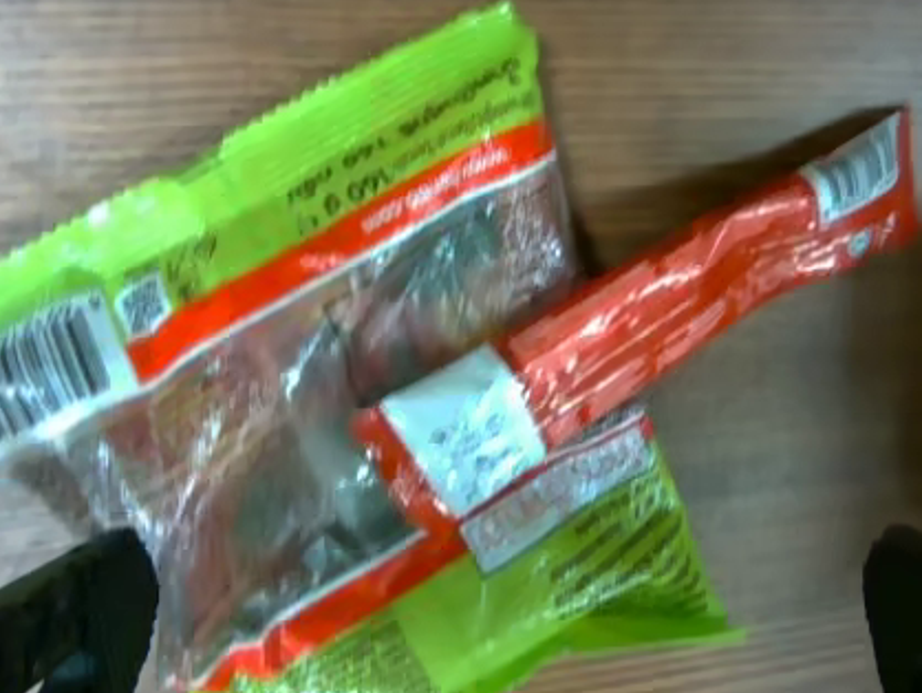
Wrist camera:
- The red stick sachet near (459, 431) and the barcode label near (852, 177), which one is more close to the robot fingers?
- The red stick sachet.
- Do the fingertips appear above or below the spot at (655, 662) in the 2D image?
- Above.
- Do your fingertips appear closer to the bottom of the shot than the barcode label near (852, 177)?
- Yes.
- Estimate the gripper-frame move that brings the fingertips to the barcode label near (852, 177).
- Right: 7.7 cm, up: 2.9 cm, forward: 8.7 cm.
